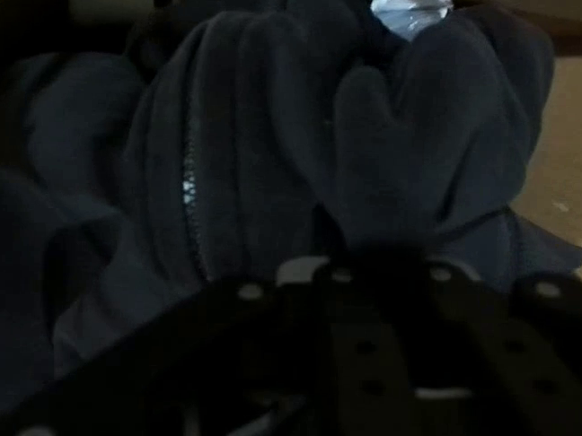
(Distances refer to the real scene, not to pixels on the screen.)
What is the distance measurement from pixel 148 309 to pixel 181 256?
0.016m

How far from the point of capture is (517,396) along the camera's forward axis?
0.092 metres

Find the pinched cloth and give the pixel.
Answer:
(243, 160)

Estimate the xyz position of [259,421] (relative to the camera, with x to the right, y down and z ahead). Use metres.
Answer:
(-0.006, 0.038, 0.124)

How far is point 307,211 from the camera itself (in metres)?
0.155

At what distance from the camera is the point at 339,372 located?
9.4 cm

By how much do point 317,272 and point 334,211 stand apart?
0.020m

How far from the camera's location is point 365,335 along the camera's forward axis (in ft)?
0.339

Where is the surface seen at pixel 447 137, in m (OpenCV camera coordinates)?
(0.034, -0.018, 0.145)

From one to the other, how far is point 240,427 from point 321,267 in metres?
0.034

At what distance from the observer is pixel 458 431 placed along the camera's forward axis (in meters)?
0.093

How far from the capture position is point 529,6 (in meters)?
0.415

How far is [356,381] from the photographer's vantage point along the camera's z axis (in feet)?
0.304

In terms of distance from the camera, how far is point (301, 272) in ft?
0.449
